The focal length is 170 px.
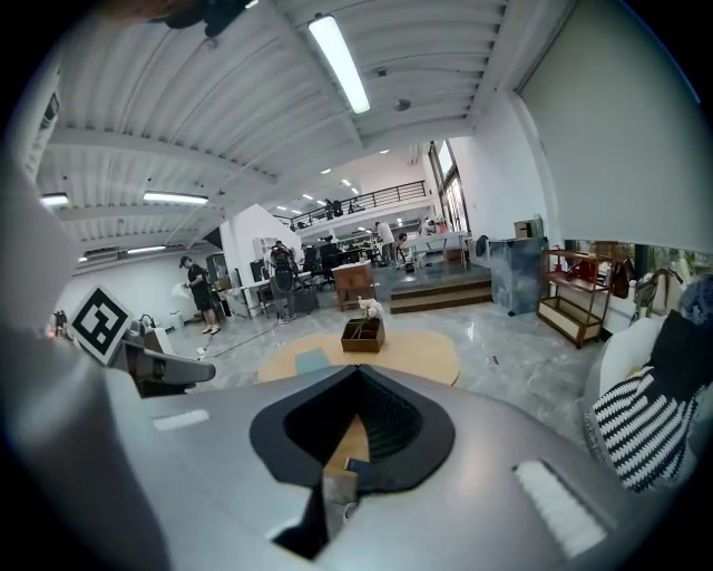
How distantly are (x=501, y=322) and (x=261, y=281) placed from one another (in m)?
4.032

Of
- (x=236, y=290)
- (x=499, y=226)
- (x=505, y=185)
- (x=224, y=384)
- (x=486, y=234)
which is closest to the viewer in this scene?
(x=224, y=384)

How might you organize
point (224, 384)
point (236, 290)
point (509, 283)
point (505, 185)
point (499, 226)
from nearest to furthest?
point (224, 384)
point (509, 283)
point (505, 185)
point (499, 226)
point (236, 290)

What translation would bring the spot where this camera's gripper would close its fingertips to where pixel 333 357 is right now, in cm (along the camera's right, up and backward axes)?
(-12.1, -32.1, -67.4)

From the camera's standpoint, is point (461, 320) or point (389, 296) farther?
point (389, 296)

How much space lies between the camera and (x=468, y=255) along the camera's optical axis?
3.259 m

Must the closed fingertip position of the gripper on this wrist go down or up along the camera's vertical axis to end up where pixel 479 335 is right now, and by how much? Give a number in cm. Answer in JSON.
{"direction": "down", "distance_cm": 43.9}

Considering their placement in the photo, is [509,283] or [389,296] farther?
[389,296]

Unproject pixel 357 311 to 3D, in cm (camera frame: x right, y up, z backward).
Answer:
(-4.4, -49.2, -270.3)

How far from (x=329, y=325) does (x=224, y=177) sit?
312.0 centimetres

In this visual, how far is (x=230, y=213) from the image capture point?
3.229m

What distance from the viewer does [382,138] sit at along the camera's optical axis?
7.279 ft

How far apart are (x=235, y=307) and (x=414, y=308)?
12.971ft

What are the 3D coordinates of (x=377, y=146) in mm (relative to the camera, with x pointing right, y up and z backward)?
(281, 2184, -2291)

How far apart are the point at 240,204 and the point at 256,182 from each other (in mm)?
872

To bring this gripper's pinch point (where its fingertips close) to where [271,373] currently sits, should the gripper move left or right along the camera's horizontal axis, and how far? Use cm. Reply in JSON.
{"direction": "left", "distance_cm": 43.0}

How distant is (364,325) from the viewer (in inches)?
33.19

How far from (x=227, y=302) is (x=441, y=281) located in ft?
15.150

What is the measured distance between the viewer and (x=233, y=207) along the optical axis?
3154 mm

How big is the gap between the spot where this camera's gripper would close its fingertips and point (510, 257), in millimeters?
1961

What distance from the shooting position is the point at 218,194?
98.08 inches

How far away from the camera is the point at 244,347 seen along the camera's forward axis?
2.018 meters

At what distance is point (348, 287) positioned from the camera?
272.0 centimetres

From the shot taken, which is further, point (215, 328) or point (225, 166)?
point (215, 328)

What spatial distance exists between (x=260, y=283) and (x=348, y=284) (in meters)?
1.954

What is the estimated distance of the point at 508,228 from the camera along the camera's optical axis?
1.887m

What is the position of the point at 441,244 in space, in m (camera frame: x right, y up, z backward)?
(1.675, 0.750, -3.201)
